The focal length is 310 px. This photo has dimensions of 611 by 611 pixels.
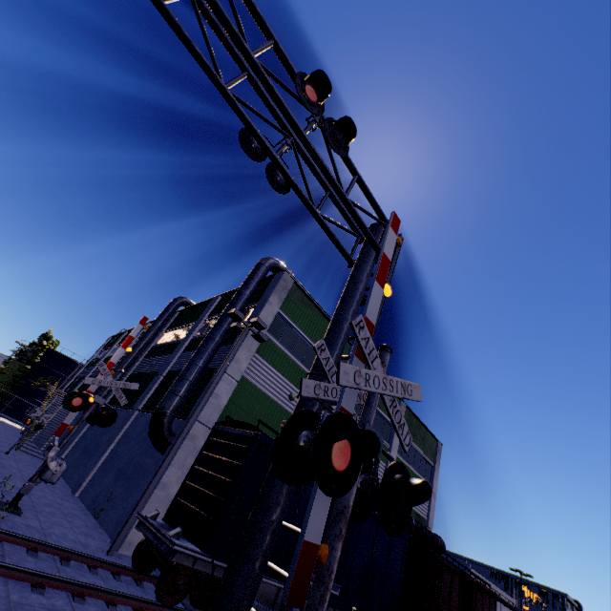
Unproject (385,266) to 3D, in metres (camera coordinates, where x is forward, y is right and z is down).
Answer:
(4.77, 1.24, -0.60)

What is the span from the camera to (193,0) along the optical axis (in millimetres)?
5184

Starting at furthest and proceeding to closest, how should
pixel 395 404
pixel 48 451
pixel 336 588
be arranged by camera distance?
pixel 336 588 → pixel 48 451 → pixel 395 404

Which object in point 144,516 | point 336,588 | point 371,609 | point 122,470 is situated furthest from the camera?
point 122,470

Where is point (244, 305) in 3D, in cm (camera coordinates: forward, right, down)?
(1783, -354, 3)

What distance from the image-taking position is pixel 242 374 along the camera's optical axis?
15781 mm

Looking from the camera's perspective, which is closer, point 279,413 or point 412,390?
point 412,390

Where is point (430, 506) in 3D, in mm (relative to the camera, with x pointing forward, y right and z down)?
(27078, 11043, 17812)

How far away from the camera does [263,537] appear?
3773 mm

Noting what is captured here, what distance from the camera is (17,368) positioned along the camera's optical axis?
53.6 meters

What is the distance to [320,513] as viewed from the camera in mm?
2961

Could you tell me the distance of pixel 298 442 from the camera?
322 centimetres

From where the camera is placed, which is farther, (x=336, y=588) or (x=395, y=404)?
(x=336, y=588)

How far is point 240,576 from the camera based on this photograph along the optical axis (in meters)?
3.54

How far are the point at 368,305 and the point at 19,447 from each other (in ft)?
94.4

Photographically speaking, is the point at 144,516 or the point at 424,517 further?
the point at 424,517

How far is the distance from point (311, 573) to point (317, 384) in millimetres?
2029

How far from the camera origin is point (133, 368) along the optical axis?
87.2 ft

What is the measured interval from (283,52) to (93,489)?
2052 centimetres

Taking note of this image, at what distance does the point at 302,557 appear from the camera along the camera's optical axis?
272 cm

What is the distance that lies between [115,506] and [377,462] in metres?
14.9

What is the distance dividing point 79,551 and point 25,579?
3.73 meters

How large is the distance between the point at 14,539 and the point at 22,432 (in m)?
15.6
